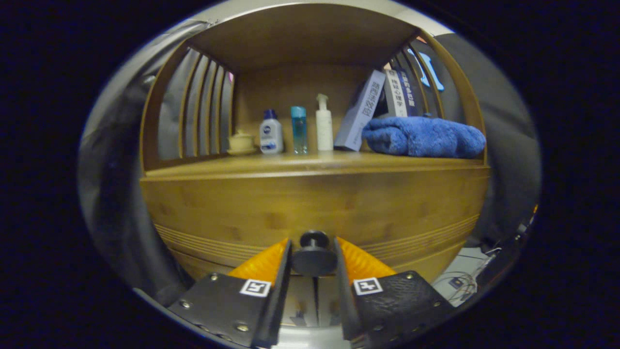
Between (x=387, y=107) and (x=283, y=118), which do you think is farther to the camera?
(x=283, y=118)

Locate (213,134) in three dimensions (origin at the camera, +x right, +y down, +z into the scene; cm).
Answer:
(-27.3, -14.5, 35.4)

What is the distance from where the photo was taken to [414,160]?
13.9 centimetres

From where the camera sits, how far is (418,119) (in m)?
0.148

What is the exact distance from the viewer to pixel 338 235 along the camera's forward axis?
0.146 meters

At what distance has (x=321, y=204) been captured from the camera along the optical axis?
0.458 ft

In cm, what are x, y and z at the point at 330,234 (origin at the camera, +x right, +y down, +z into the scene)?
(1.6, 6.0, 14.6)

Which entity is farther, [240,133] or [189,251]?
[240,133]

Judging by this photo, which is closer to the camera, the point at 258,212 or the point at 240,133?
the point at 258,212

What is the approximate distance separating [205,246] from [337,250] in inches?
6.43

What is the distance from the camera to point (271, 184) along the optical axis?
0.443ft

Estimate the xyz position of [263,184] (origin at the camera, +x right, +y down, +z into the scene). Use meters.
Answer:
(-0.044, 0.003, 0.135)

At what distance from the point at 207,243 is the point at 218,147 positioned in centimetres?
33.0

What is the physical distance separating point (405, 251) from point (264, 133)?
413 millimetres

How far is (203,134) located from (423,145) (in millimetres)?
434

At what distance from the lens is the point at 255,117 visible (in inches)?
17.96

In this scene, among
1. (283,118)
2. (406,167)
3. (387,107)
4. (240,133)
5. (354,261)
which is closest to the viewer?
(354,261)

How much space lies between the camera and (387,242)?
0.148 metres

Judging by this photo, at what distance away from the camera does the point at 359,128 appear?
307 millimetres

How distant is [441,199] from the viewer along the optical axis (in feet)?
0.461

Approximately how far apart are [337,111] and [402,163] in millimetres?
396

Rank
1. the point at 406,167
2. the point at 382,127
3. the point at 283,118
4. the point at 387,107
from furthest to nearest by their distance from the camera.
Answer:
the point at 283,118 > the point at 387,107 > the point at 382,127 > the point at 406,167

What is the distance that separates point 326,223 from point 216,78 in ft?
1.665
